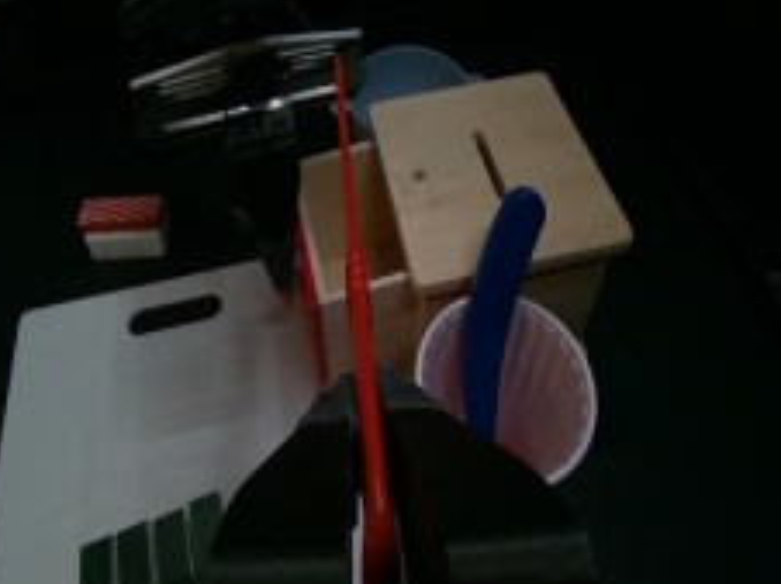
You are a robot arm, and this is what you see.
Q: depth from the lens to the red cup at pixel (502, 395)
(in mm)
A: 362 mm
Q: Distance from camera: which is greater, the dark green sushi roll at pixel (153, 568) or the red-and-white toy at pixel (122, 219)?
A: the red-and-white toy
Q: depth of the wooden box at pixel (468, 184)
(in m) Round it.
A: 0.38 m
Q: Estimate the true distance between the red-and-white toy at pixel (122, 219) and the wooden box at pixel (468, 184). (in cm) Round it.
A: 31 cm
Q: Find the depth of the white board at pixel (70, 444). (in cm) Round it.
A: 42 cm
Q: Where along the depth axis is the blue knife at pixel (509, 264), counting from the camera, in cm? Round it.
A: 31 cm
